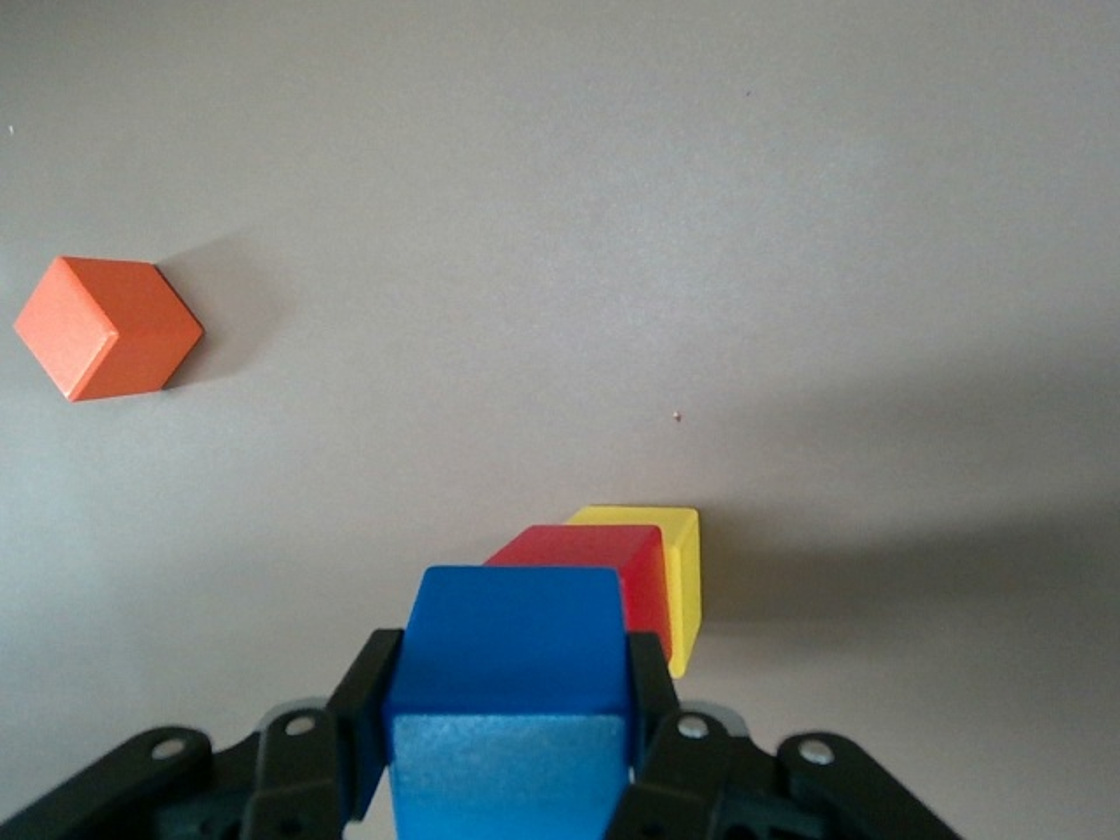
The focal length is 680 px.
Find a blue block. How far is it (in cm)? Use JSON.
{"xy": [508, 704], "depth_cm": 12.4}
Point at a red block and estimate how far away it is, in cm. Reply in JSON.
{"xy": [627, 550], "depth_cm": 20.1}
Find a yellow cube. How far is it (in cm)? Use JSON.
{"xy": [678, 524], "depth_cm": 25.7}
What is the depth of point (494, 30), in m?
0.28
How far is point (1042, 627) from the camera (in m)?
0.24
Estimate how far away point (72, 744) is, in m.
0.43
